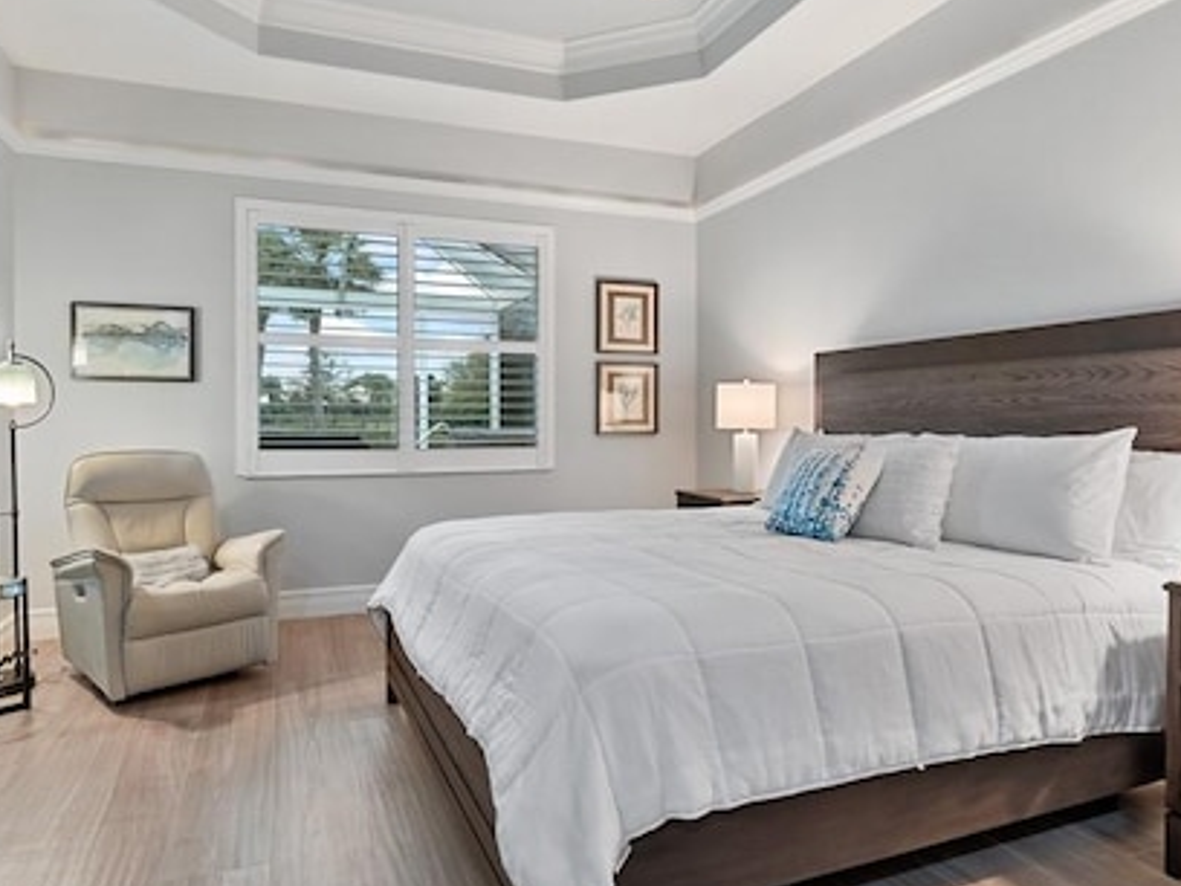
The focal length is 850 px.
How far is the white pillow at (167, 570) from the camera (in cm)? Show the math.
Edges: (130, 572), (208, 561)
Physical size ~ 35.3 cm
Size in pixels = sqrt((208 - 130)**2 + (572 - 561)**2) = 79 px
Distance from the camera = focal length * physical size / size in pixels = 850 * 35.3 / 79 = 379.8 cm
